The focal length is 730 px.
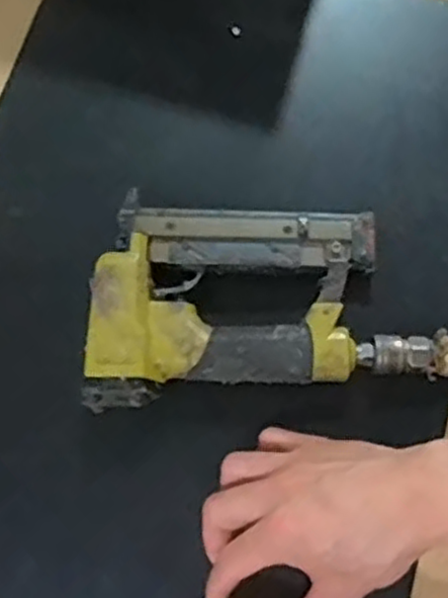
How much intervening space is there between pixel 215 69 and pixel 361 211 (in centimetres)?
16.0

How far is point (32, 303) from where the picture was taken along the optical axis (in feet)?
1.73

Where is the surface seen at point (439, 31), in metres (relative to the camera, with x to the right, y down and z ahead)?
(0.166, -0.205, 0.556)

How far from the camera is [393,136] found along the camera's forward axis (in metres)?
0.54

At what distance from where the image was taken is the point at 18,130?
0.56m

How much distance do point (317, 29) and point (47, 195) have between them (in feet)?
0.80

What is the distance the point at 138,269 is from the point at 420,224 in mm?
202

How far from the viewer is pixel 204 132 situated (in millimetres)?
553

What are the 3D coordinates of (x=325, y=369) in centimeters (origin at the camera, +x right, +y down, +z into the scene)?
(6.6, 4.6, 46.9)

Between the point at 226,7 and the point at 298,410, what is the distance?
0.32m

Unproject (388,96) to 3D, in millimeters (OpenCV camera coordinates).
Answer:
(125, -152, 547)

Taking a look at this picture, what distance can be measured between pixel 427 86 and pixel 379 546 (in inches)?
13.37

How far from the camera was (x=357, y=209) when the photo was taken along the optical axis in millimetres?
523

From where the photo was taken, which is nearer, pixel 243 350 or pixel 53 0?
pixel 243 350

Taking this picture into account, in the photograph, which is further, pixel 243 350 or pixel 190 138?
pixel 190 138

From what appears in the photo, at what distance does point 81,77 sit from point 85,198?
0.10m

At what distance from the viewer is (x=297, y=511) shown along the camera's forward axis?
15.59 inches

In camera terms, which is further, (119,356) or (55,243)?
(55,243)

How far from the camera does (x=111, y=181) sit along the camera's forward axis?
0.55 meters

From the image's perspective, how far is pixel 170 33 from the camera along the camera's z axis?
1.867 feet

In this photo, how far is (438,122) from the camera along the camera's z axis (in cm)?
53.8
